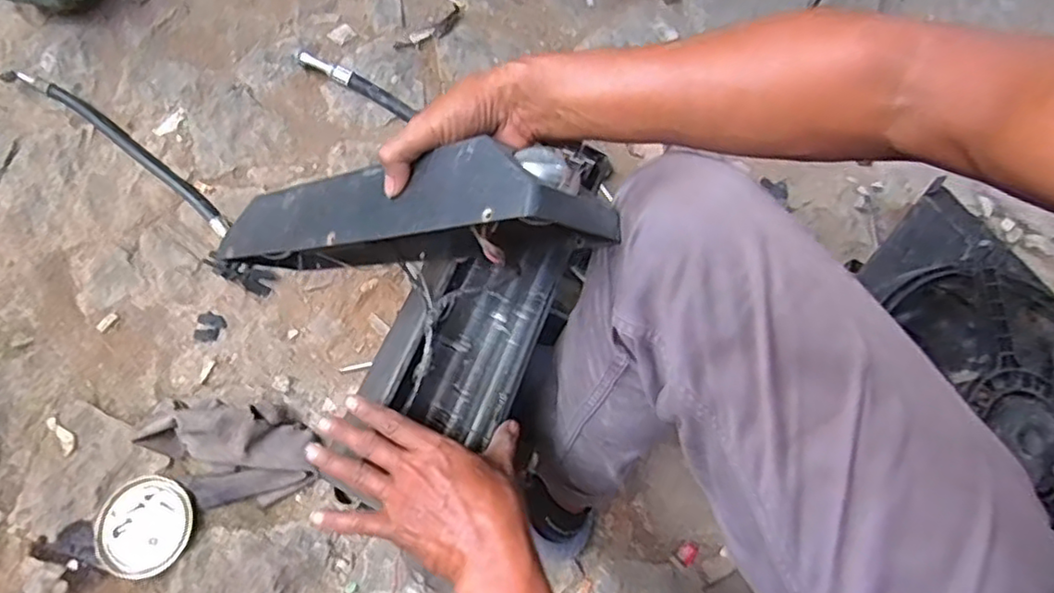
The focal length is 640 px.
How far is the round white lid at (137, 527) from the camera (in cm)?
74.9
